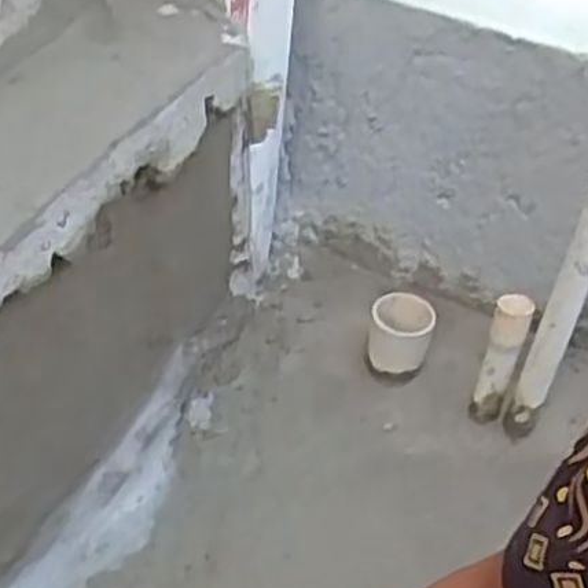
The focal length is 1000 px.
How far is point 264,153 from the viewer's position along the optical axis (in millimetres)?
733

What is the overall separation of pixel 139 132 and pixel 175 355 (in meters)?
0.198

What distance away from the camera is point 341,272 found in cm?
84.0

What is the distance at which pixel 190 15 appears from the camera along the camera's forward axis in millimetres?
644

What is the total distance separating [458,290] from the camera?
0.820m

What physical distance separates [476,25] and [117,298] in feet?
0.981

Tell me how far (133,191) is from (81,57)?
8.6cm

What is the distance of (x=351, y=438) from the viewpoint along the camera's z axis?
73.9 cm

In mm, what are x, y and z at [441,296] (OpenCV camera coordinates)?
(120, 3, 825)

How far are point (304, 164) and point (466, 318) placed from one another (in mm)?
176

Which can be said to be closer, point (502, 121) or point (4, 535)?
point (4, 535)

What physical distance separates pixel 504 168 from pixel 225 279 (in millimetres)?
222

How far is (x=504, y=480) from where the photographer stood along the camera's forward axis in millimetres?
715

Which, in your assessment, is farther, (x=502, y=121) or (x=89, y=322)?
(x=502, y=121)

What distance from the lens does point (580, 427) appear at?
75.3 cm

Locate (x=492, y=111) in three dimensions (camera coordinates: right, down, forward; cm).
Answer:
(13.7, -12.5, 71.9)

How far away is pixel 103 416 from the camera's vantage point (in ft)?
2.146

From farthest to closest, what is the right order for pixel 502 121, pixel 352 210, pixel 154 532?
pixel 352 210 → pixel 502 121 → pixel 154 532

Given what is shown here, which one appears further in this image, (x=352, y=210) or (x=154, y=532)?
(x=352, y=210)

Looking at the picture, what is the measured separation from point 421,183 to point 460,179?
34 mm

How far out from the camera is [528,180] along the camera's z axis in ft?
2.421

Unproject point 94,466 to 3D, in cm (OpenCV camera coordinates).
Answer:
(-13.5, 11.6, 66.1)

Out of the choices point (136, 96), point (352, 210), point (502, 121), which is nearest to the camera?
point (136, 96)
